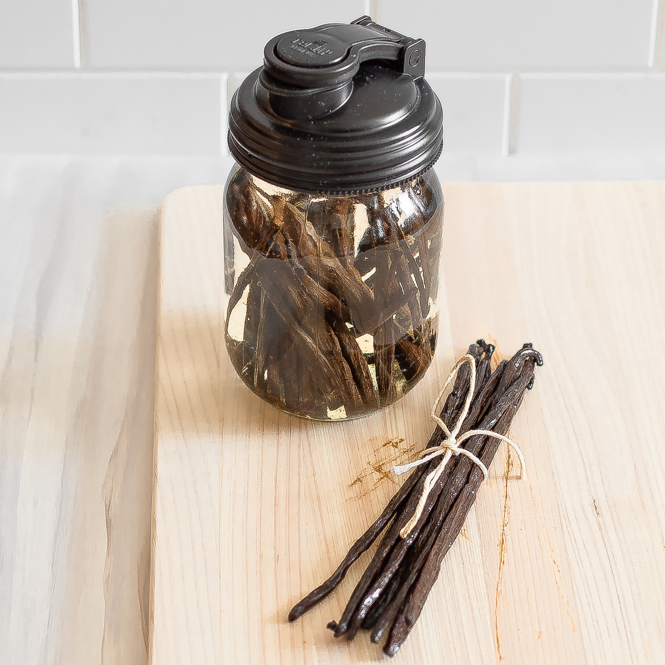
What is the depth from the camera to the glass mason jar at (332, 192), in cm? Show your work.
Opposite edges: (329, 22), (337, 420)
Physical size across the line of sight ≈ 15.7 cm
Apparent size = sqrt((337 - 329)^2 + (420 - 22)^2) = 398 px
Focal length ≈ 2040 px
Depth = focal length * physical size / apparent size = 2040 * 15.7 / 398 = 80.5 cm
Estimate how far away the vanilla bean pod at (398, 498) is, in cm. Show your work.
Opposite edges: (481, 340), (295, 618)
Physical size across the line of sight ≈ 13.4 cm
Apparent size = sqrt((481 - 295)^2 + (618 - 340)^2) = 334 px
Depth = focal length * physical size / apparent size = 2040 * 13.4 / 334 = 81.8 cm
